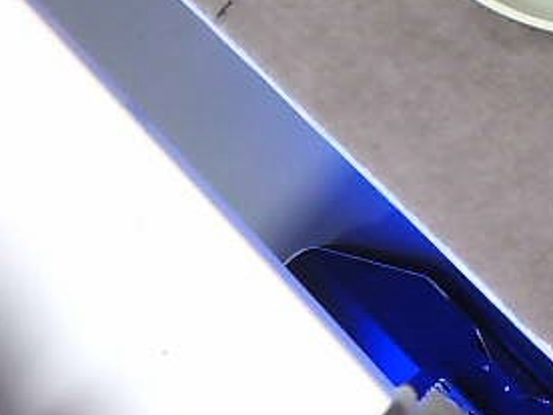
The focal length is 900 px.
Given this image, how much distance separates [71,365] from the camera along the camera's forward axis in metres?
0.380

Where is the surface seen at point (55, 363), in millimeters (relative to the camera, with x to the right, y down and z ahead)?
(-88, 64, 383)

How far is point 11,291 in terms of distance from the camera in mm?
399

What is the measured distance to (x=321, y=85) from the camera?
361 mm

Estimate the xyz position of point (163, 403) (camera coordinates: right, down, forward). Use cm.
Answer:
(-4.3, 7.7, 36.0)

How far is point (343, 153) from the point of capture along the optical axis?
354mm

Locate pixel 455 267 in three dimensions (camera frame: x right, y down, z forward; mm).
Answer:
(67, 22, 333)

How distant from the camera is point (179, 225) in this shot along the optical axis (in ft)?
1.221

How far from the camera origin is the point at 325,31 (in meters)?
0.365

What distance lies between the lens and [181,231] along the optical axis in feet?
1.218

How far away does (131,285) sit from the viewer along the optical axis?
0.376m

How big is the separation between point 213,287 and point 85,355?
0.061 metres

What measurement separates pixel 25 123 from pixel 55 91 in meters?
0.019

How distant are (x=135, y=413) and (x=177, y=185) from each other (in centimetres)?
9.2

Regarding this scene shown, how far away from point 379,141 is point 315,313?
7.1 cm

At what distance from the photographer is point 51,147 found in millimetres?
404

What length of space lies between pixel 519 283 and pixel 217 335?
11.9cm
